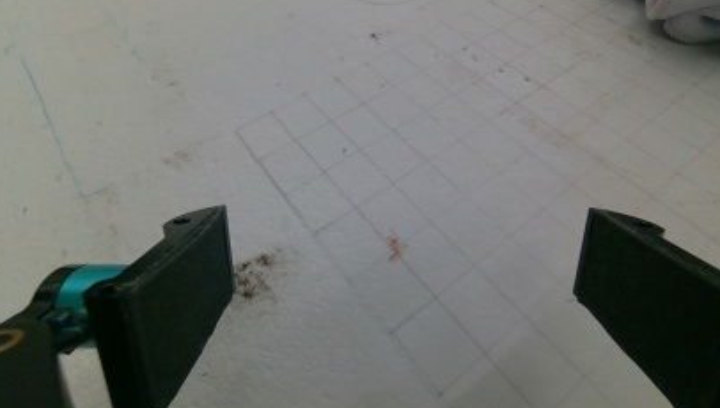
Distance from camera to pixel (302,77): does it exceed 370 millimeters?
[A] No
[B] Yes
A
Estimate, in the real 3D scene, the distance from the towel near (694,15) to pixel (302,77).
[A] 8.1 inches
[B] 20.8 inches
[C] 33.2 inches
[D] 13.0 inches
A
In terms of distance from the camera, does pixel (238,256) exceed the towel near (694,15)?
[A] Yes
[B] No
B
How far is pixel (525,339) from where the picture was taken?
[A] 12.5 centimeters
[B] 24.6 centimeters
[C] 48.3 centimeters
A
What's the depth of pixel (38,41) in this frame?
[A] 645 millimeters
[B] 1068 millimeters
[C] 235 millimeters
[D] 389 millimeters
C
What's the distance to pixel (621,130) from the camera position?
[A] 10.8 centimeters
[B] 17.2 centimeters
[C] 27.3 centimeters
B
